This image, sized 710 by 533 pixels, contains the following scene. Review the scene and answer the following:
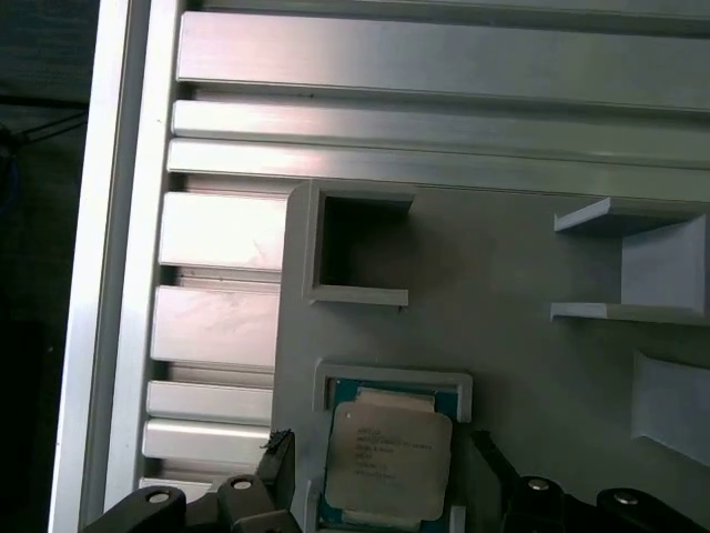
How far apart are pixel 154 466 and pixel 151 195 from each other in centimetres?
11.4

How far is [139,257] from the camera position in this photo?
186 millimetres

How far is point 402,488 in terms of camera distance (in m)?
0.16

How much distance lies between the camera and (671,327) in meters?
0.17

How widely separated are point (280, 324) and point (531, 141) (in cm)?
12.9

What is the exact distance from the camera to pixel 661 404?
0.16 metres

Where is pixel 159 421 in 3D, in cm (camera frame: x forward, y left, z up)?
(18.3, 8.1, -6.3)

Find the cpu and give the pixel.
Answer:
(388, 455)

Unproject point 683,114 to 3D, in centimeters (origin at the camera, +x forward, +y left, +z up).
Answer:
(18.4, -14.0, 6.6)

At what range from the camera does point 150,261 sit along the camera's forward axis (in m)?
0.19

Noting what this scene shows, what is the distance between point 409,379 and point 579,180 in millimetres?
109

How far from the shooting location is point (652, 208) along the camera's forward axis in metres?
0.14

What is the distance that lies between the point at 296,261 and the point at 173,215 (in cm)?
5.8

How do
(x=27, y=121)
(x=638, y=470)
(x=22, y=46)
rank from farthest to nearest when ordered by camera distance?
(x=22, y=46), (x=27, y=121), (x=638, y=470)

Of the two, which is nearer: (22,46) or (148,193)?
(148,193)

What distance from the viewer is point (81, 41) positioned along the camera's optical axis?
109.0 centimetres

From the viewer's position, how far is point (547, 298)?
0.17 metres

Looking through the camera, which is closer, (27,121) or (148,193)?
(148,193)
